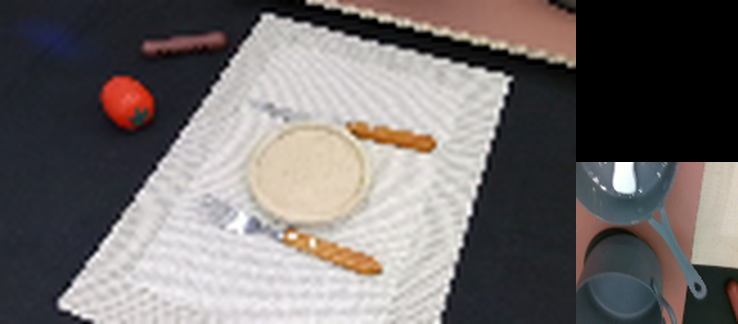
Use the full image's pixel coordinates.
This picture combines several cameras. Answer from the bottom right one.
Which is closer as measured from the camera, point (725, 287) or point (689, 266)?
point (689, 266)

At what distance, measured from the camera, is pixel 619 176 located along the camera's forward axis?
0.710 ft

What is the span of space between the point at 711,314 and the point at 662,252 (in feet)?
0.648

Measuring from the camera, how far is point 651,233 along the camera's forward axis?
9.82 inches

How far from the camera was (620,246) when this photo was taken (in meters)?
0.230

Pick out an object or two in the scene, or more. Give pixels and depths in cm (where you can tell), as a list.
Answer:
- white fish [625,170]: 21.4 cm
- blue-grey frying pan [592,194]
- deeper grey pot [617,294]

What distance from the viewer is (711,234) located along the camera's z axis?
31.1 centimetres

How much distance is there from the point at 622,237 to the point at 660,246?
5.3 centimetres

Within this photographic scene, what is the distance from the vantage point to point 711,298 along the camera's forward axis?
14.77 inches

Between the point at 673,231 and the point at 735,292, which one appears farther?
the point at 735,292

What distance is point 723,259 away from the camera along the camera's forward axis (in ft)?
1.085

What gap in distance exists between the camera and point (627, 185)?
22.0 cm

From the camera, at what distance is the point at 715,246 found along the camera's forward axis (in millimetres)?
322

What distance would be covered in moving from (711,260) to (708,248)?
2.0 centimetres

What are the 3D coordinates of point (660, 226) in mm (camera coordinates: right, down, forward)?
(5, -15, 236)

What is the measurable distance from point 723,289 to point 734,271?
0.117 ft

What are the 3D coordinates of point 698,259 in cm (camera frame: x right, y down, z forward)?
(7.4, 2.1, 32.7)
